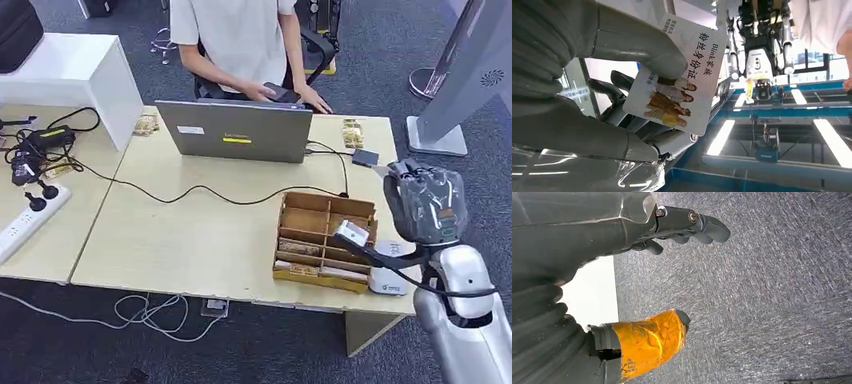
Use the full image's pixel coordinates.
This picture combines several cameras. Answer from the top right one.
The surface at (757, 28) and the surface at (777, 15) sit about 0.27 metres from each other.
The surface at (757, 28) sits 2.27 metres from the camera.
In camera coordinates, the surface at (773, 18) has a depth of 2.18 metres.
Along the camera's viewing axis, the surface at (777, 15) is 2.15 metres out.
